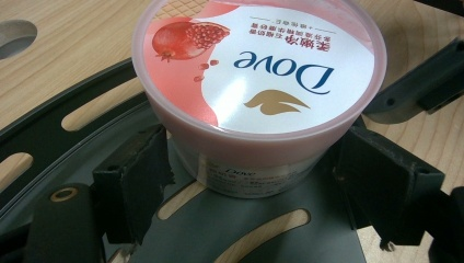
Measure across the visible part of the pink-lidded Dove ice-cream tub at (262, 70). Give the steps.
Real size ≈ 7.5 cm
Edges: (149, 99), (371, 99)
Size in the image = 371 − 149 = 222 px
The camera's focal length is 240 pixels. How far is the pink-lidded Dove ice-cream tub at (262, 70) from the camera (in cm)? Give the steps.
Distance = focal length × real size ÷ size in the image = 240 × 7.5 ÷ 222 = 8.1 cm
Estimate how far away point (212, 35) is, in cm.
9.2
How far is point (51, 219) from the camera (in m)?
0.055
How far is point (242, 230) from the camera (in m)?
0.124
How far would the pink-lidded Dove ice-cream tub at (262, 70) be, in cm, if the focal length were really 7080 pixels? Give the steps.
Distance = focal length × real size ÷ size in the image = 7080 × 7.5 ÷ 222 = 239.2 cm
